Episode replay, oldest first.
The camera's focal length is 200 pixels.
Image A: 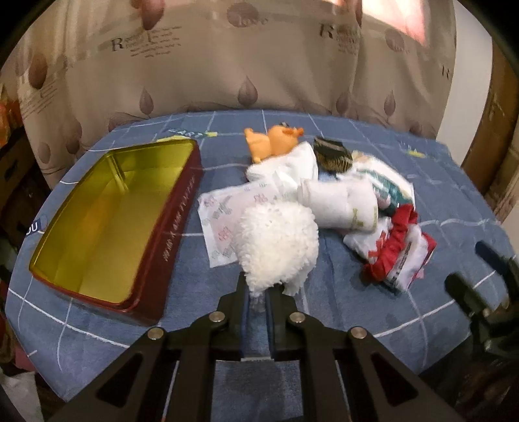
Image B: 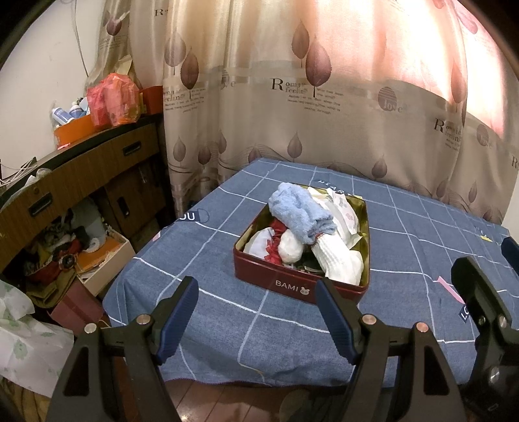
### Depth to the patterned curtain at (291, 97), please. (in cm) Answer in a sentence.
It's 52.5 centimeters away.

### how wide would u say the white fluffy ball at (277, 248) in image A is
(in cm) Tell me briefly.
4.9 centimeters or so.

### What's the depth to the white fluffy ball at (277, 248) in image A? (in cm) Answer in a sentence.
Its depth is about 10.7 centimeters.

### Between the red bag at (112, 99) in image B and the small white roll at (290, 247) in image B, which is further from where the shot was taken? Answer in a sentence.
I think the red bag.

